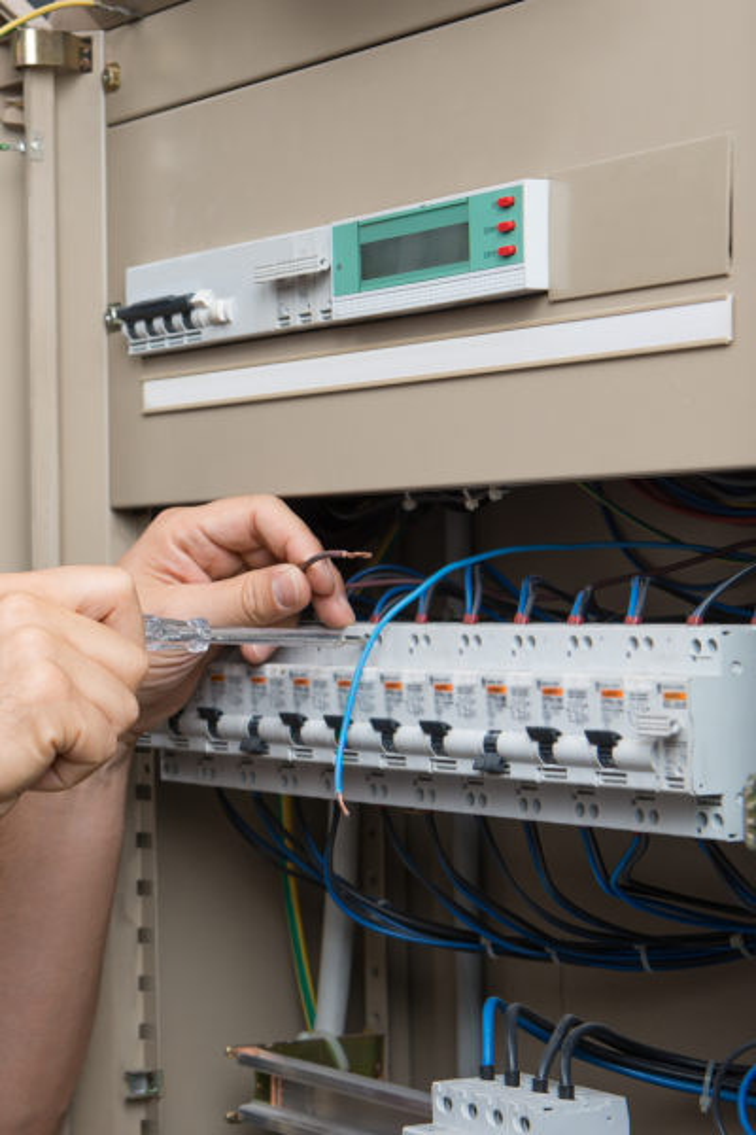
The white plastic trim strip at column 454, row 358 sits eighty-three centimetres from the camera.
